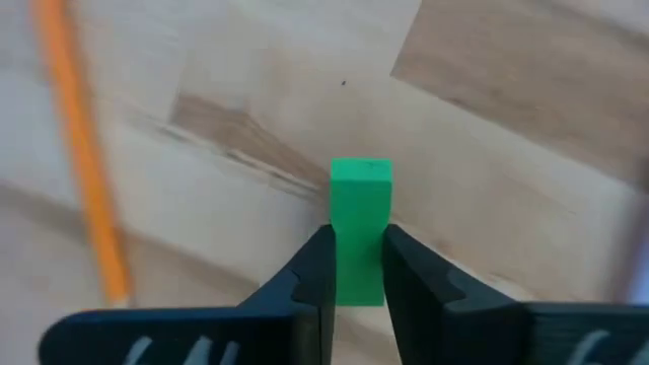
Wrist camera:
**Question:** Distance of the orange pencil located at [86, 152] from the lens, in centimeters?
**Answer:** About 11.9 centimeters.

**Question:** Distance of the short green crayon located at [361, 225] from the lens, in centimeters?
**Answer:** About 10.1 centimeters.

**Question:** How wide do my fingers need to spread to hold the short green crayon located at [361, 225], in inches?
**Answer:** About 0.6 inches.

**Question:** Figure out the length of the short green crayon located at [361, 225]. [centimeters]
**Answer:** About 4.8 centimeters.

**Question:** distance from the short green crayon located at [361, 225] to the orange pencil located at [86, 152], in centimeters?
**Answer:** About 10.3 centimeters.

